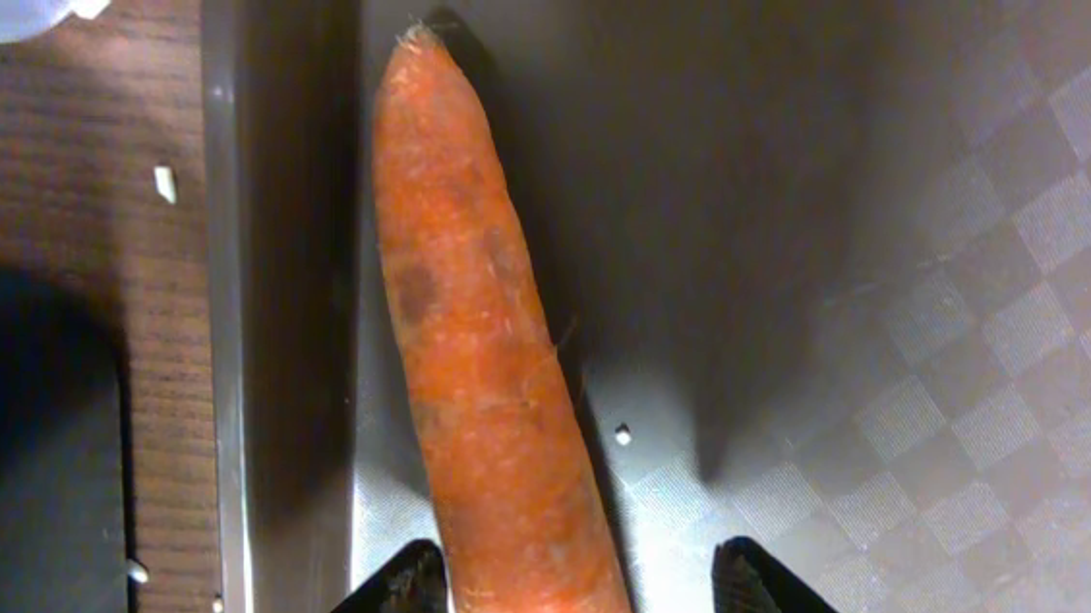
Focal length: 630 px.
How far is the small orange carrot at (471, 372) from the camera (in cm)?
8.6
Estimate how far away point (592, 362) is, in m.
0.10
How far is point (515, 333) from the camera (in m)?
0.08
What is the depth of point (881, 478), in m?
0.11
